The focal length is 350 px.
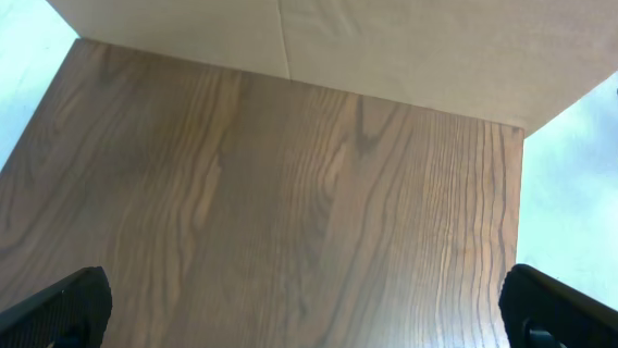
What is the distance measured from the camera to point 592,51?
1.250ft

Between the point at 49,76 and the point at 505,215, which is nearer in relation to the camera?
the point at 505,215

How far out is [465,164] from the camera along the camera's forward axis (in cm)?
54.6

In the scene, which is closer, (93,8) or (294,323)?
(294,323)

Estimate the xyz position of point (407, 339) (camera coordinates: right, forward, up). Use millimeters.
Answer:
(132, 472, -221)

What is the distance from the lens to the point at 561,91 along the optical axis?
0.456 meters

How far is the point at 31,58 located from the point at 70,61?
6.5 cm

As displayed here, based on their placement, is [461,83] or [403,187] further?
[403,187]

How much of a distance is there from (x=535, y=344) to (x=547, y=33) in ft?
1.314

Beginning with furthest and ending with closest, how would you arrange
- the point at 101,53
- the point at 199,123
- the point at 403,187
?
the point at 101,53 > the point at 199,123 > the point at 403,187

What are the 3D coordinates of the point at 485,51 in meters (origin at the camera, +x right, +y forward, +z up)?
(0.215, 0.424, 0.149)

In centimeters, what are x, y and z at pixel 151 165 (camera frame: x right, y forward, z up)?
(-25.1, 56.2, 1.3)

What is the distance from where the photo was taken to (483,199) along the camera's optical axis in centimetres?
52.8

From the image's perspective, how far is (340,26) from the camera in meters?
0.449

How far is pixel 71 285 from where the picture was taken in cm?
8.4

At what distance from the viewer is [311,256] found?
20.08 inches

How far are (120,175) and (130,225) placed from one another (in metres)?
0.085

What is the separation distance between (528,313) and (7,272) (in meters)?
0.667

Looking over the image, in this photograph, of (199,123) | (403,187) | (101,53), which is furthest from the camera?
(101,53)

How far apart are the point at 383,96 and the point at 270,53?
0.195 metres

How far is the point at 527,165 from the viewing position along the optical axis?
60.4cm

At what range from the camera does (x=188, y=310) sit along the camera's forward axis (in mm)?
491

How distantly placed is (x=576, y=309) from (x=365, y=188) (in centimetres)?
46.7
